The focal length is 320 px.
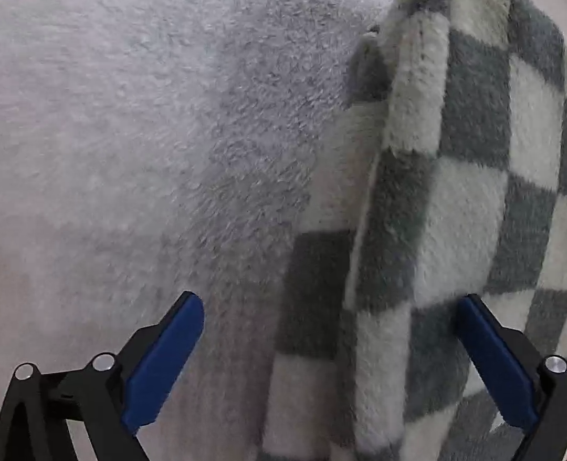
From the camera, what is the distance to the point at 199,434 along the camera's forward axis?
17.5 cm

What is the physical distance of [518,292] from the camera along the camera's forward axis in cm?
11.4

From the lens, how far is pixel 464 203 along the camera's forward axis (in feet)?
0.30

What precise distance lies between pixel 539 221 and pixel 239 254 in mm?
148

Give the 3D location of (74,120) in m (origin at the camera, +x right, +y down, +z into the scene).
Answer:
(-0.116, -0.055, 0.140)

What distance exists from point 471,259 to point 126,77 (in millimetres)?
183

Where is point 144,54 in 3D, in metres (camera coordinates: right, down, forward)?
(-0.080, -0.092, 0.146)

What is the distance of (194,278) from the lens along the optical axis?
0.538 ft

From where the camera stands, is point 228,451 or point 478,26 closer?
point 478,26

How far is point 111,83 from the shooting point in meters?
0.14

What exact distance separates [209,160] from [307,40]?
0.09 meters

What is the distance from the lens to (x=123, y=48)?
0.14 meters

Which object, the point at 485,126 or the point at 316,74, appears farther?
the point at 316,74

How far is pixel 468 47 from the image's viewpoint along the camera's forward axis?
8.0 cm

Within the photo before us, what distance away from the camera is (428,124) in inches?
3.18

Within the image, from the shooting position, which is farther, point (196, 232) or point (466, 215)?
point (196, 232)

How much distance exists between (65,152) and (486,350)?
0.669ft

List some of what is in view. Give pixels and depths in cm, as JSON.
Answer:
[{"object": "fuzzy grey-and-white checked sweater", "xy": [477, 162], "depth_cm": 9.0}, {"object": "white fleece blanket", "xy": [94, 104], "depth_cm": 14.2}]
